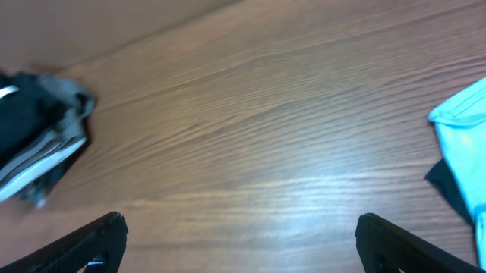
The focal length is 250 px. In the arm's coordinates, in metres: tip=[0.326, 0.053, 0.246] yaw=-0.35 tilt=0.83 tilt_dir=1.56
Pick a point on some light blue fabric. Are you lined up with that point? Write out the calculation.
Light blue fabric: at (458, 116)
Spot straight below the gripper: (307, 225)
Error right in the picture: about 0.188 m
Error up in the picture: about 0.125 m
Picture right, in the arm's axes = (cos(yaw), sin(yaw)) = (cos(-0.35), sin(-0.35)) = (0.939, -0.343)
Picture up, in the arm's axes = (-sin(yaw), cos(yaw)) = (0.343, 0.939)
Move = error right * picture right + error up * picture up = 0.188 * (0.939, -0.343) + 0.125 * (0.343, 0.939) = (0.219, 0.053) m
Goal = tip + move = (0.326, 0.053) + (0.219, 0.053) = (0.545, 0.106) m
Length of the move = sqrt(0.219^2 + 0.053^2) = 0.225 m
Lined up (within 0.02 m)? 0.225 >= 0.02, so no
